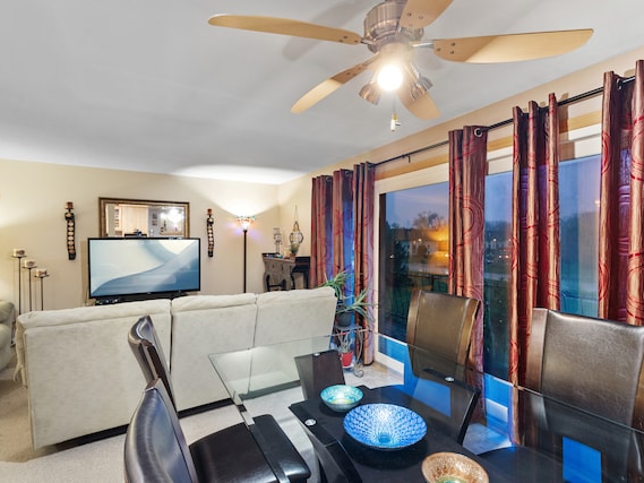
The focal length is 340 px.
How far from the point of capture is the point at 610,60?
72.1 inches

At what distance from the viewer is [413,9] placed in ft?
3.60

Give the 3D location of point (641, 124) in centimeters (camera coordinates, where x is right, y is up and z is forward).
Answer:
(154, 56, 157)

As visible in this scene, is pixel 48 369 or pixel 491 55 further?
pixel 48 369

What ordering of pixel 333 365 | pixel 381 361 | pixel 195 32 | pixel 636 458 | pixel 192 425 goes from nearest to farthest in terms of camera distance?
pixel 636 458 → pixel 195 32 → pixel 333 365 → pixel 192 425 → pixel 381 361

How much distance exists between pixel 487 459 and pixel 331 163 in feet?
12.2

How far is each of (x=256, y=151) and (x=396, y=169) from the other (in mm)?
1586

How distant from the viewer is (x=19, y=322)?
6.71 feet

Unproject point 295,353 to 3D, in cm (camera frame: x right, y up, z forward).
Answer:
(-16, -73, 221)

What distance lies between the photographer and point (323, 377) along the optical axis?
6.26 ft

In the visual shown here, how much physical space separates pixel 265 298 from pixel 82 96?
1917 mm

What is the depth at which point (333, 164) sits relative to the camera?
4.51 metres

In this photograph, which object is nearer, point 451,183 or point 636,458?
point 636,458

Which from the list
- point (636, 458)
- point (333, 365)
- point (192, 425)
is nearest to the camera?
point (636, 458)

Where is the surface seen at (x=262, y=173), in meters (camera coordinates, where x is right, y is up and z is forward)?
(-0.89, 1.01, 5.12)

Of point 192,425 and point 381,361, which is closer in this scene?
point 192,425

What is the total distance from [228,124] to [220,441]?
2458 mm

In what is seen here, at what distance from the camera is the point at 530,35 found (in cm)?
118

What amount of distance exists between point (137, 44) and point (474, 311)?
233 centimetres

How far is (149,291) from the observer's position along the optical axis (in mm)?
4958

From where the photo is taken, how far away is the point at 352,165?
4194 mm

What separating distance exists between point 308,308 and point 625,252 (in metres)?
2.09

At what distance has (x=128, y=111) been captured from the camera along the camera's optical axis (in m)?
2.71
